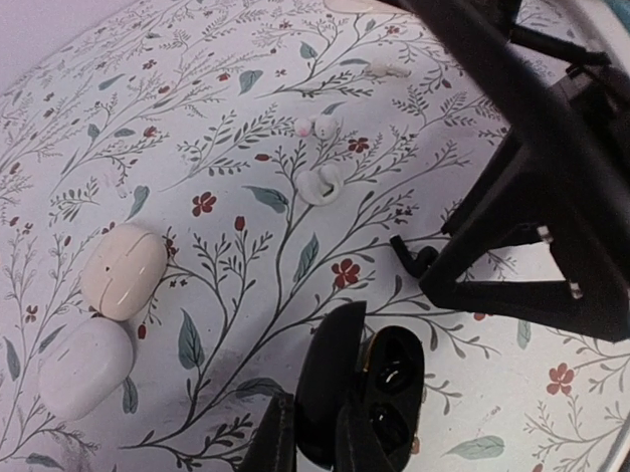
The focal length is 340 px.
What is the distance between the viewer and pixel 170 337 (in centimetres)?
16.3

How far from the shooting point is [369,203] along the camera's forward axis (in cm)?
19.3

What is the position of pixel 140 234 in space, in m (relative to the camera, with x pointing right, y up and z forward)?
(-0.094, 0.001, 0.168)

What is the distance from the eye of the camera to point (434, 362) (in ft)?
0.49

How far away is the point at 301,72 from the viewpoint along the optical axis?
0.837 feet

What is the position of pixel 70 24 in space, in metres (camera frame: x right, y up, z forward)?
(-0.359, 0.309, 0.347)

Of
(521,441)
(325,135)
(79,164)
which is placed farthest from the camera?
(79,164)

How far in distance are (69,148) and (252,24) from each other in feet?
0.71

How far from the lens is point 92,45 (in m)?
0.34

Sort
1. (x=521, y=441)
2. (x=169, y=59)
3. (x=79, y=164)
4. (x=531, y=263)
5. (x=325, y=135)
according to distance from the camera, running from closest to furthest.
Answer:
1. (x=521, y=441)
2. (x=531, y=263)
3. (x=325, y=135)
4. (x=79, y=164)
5. (x=169, y=59)

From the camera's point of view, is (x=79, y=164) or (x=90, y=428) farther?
(x=79, y=164)

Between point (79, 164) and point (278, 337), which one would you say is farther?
point (79, 164)

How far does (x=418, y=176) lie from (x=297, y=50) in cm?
16.5

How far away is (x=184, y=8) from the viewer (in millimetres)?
348

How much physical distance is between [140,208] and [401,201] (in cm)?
16.4

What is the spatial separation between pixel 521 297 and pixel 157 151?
23.8 centimetres

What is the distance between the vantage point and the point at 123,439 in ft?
0.45

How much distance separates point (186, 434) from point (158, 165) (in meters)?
0.17

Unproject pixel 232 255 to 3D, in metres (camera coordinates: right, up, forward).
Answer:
(-0.045, -0.011, 0.184)

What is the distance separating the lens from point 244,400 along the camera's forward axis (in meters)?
0.15

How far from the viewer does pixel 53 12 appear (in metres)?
0.31

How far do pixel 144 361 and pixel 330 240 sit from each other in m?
0.12

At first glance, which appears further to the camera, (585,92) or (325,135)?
(325,135)
